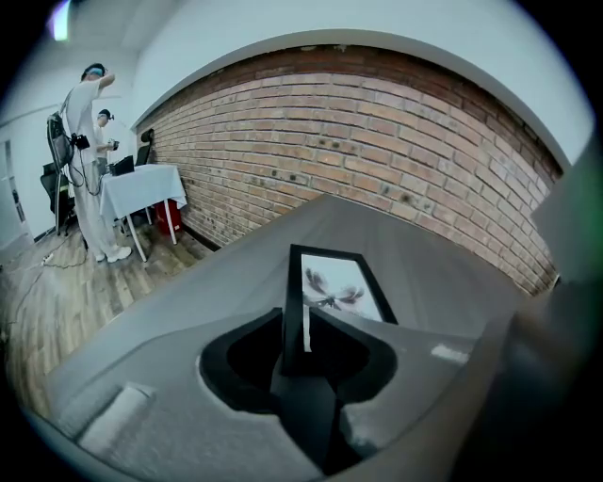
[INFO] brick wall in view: yep
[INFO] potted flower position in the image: potted flower not found
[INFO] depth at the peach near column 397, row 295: not in this picture
